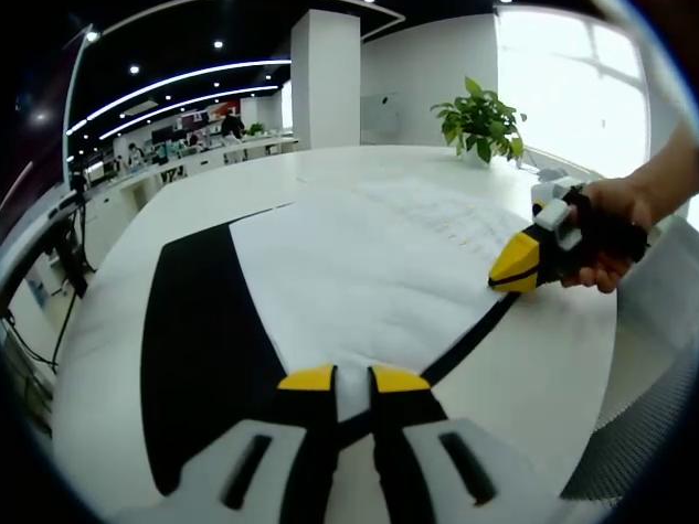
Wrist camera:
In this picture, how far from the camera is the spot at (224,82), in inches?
159.5
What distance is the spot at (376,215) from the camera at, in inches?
11.3
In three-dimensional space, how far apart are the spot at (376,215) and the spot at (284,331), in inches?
7.5
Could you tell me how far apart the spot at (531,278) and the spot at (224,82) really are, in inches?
277.2
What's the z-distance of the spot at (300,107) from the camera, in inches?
95.5
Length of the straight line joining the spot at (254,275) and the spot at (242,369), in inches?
3.8
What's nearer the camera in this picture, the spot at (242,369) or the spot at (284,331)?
spot at (242,369)
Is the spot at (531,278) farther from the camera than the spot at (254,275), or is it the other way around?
spot at (254,275)
